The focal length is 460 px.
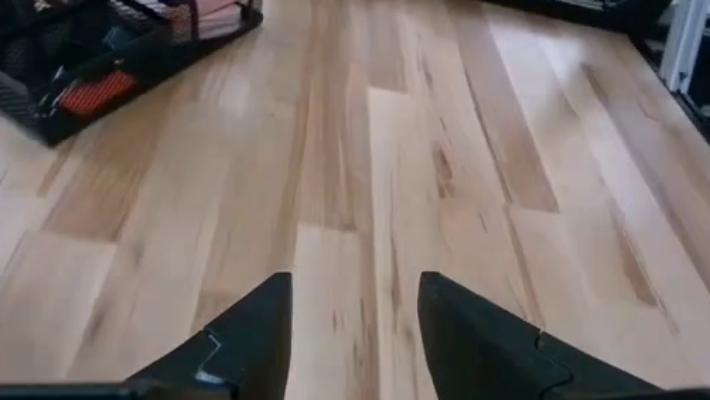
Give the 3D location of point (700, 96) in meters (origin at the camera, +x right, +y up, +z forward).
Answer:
(0.437, 0.130, 0.613)

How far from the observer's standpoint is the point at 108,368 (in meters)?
0.180

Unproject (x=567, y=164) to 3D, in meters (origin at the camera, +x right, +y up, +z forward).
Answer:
(0.159, 0.026, 0.357)

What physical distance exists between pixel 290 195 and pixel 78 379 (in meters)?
0.141

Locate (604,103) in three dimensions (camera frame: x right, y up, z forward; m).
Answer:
(0.226, 0.087, 0.434)

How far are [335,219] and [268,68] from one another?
0.146 meters

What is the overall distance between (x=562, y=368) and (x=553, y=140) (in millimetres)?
343

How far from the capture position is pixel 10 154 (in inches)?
9.25

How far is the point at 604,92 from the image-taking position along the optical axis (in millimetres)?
449

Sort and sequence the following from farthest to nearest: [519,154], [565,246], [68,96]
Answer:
[519,154] → [565,246] → [68,96]

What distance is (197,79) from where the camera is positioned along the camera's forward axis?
1.034 feet

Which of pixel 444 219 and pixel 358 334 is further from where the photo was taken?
pixel 444 219

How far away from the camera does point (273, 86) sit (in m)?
0.331

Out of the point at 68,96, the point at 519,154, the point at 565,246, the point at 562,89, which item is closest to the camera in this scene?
the point at 68,96

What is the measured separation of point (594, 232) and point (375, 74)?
197 mm

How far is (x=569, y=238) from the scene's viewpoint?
0.997ft

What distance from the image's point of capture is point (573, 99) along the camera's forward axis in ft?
1.397

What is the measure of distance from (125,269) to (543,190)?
0.272 meters

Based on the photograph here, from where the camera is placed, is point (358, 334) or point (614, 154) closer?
point (358, 334)

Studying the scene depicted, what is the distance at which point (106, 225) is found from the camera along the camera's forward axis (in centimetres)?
22.3

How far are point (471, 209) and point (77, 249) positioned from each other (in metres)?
0.226

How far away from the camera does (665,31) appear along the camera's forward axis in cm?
52.4

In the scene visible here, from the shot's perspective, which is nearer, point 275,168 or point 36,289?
point 36,289
